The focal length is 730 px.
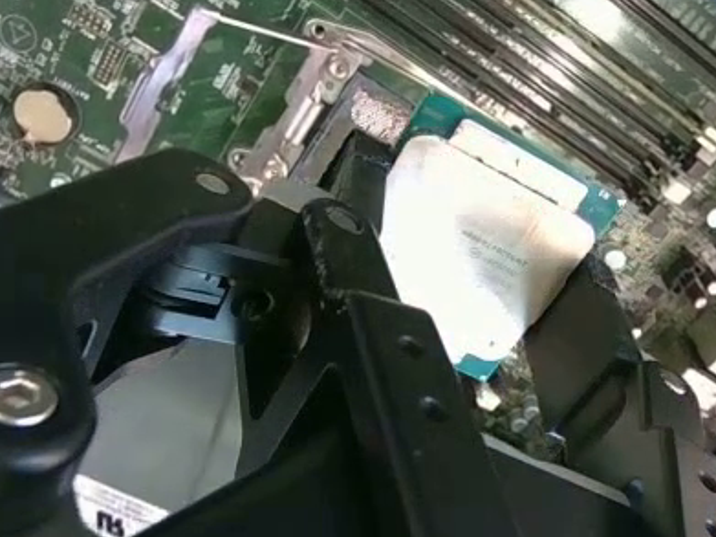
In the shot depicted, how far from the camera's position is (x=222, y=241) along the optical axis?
10.8cm

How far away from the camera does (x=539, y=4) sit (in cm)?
23.8

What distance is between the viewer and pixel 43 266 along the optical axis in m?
0.080

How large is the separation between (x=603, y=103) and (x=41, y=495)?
0.768 feet

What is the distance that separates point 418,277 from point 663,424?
5.4 centimetres

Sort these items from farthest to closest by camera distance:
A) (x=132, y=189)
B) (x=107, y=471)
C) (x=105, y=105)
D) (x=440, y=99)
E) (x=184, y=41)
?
(x=105, y=105)
(x=107, y=471)
(x=184, y=41)
(x=440, y=99)
(x=132, y=189)

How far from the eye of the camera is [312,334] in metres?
0.098

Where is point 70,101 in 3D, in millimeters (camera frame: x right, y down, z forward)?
(-102, -60, 268)

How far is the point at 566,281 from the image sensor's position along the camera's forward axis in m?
0.146

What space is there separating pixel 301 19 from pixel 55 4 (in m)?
0.083

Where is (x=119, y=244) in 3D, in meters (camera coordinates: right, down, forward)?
(-0.028, -0.003, 0.089)

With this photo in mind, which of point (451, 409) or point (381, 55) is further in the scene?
point (381, 55)

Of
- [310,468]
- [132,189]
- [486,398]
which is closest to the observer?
[310,468]

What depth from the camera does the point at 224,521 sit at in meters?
0.067

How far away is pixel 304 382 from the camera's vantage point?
0.095m

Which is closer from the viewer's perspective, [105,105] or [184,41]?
[184,41]

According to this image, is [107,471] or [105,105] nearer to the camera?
[107,471]

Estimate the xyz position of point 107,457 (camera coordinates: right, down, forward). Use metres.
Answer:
(-0.076, 0.057, 0.228)

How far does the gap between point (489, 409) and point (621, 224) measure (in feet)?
0.309

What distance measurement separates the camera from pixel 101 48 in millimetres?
259

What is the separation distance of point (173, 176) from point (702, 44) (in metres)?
0.202

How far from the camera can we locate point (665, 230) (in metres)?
0.276
